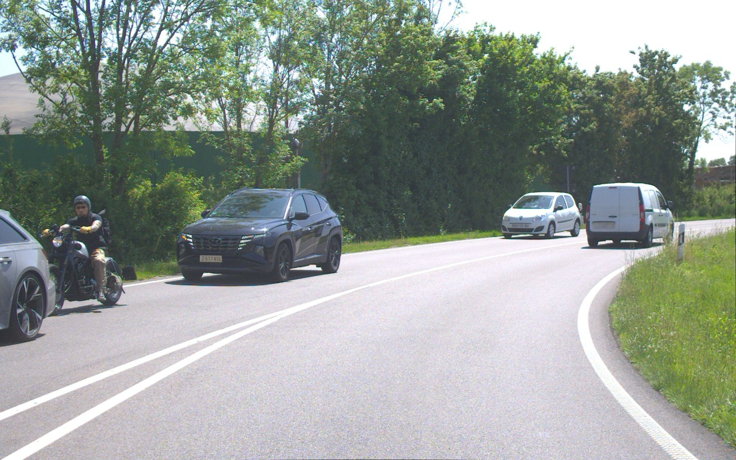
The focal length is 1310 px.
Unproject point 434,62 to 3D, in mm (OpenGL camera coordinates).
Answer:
(2183, 5115, -41496)

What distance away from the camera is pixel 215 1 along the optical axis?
28.1m

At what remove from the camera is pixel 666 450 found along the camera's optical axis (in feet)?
26.2

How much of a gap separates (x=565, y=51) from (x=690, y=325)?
123 ft

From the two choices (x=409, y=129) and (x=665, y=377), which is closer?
(x=665, y=377)

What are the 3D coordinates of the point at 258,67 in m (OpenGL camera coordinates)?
(-2.49, 3.64, -30.50)

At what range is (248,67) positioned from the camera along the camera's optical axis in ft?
117

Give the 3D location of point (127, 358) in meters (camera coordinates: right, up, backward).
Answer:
(-2.20, -1.23, -12.13)

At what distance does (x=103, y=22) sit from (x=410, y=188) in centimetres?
1573

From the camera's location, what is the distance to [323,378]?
35.9ft

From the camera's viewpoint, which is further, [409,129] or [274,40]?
[409,129]

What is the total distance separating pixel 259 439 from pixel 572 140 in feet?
157

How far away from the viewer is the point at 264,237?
2219 centimetres

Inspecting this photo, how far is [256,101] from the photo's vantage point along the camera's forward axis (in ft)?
117

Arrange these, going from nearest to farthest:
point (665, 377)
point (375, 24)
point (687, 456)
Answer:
point (687, 456) < point (665, 377) < point (375, 24)

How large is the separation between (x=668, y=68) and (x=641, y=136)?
17.3 feet

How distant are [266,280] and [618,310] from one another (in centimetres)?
710

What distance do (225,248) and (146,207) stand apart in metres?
6.25

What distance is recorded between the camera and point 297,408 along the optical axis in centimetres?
952

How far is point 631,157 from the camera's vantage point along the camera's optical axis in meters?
60.8

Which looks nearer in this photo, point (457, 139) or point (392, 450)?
point (392, 450)

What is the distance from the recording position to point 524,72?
154 feet

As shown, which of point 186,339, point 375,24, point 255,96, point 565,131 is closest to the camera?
point 186,339
